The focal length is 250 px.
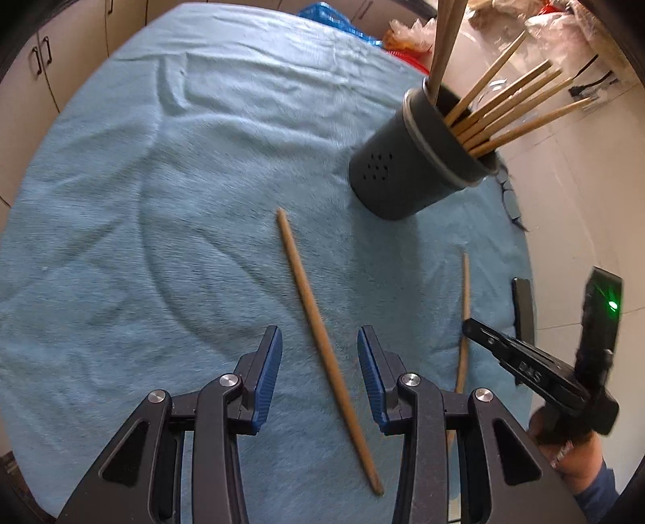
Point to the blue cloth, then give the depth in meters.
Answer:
(161,201), 0.133 meters

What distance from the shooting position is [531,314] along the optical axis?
291 millimetres

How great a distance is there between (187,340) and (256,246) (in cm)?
7.3

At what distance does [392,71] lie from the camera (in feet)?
0.986

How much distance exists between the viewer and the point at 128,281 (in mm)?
115

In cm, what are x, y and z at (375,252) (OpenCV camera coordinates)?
(4.3, -1.3, 19.2)

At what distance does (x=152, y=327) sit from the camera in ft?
0.382

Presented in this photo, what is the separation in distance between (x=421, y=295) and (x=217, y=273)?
163 mm

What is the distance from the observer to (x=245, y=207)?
15.6cm

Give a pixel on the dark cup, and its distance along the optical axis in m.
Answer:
(407,169), 0.147 m

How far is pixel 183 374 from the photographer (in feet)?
0.387

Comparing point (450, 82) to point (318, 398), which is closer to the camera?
point (318, 398)

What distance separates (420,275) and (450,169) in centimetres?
10.4

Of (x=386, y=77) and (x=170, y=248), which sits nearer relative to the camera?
(x=170, y=248)

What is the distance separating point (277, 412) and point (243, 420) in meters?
0.082

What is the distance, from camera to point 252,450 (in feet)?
0.395

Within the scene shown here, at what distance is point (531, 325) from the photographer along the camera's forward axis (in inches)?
11.19

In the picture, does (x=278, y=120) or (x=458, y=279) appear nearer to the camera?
(x=278, y=120)

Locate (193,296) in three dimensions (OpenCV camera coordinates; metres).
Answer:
(-0.075, 0.016, 0.131)
